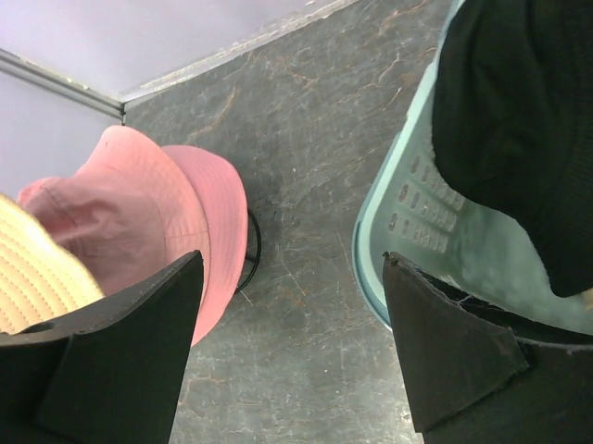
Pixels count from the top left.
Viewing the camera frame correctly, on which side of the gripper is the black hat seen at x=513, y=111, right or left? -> right
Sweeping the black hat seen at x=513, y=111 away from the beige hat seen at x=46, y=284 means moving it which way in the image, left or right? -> right
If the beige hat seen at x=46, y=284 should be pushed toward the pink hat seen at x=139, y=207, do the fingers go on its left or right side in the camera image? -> left
